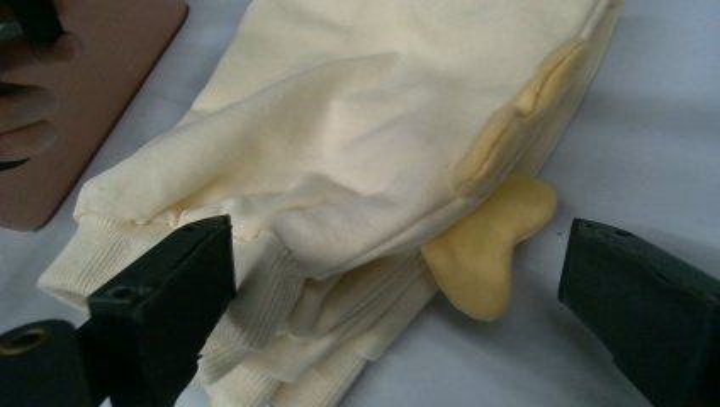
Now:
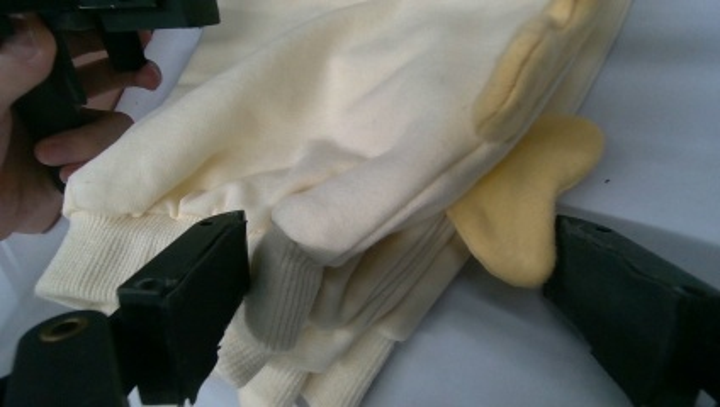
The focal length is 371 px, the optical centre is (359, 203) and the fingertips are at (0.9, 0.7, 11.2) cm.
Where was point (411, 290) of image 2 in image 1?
[385, 314]
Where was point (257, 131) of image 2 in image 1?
[259, 158]
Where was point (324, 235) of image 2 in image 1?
[317, 250]
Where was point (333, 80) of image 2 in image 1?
[332, 120]
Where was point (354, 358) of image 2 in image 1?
[326, 373]
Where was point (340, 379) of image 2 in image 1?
[312, 390]
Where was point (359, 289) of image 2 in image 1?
[337, 305]
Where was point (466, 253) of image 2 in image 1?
[435, 286]
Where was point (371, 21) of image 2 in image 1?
[370, 72]
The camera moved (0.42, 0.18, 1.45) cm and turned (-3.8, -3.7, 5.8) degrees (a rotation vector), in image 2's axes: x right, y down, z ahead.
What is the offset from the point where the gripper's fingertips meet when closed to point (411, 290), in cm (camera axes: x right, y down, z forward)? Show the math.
Same point in image 1: (385, 314)
Lens distortion: small
Corrected for the turn = (385, 314) rotated by (3.8, 3.7, -5.8) degrees = (418, 284)
Shift in x = 418 - 411 = 7 px, too small to triangulate
Depth: about 10.6 cm
Right of the camera = (x - centre x) * depth / focal length = (411 - 359) * 10.6 / 371 = 1.5 cm
Down from the camera = (y - centre y) * depth / focal length = (290 - 203) * 10.6 / 371 = 2.5 cm
From the fingertips = (right, down, depth) - fingertips = (1.5, 2.5, 10.6) - (0.9, 0.7, 11.2) = (0.6, 1.8, -0.6) cm
Between the fingers? maybe
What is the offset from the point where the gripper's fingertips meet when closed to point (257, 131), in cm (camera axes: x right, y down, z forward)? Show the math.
Same point in image 1: (259, 158)
Lens distortion: small
Corrected for the turn = (259, 158) rotated by (3.8, 3.7, -5.8) degrees = (278, 143)
Shift in x = 278 - 257 = 21 px
Pixels from centre = 278 - 359 = -81 px
Depth = (focal length * move right - pixels from centre * move ahead) / shift = (371 * 0.42 - (-81) * 1.45) / 21 = (155.82 - (-117.45)) / 21 = 273.27 / 21 = 13.0 cm
Right of the camera = (x - centre x) * depth / focal length = (257 - 359) * 13.0 / 371 = -3.6 cm
Down from the camera = (y - centre y) * depth / focal length = (131 - 203) * 13.0 / 371 = -2.5 cm
From the fingertips = (right, down, depth) - fingertips = (-3.6, -2.5, 13.0) - (0.9, 0.7, 11.2) = (-4.5, -3.2, 1.8) cm
Between the fingers? no
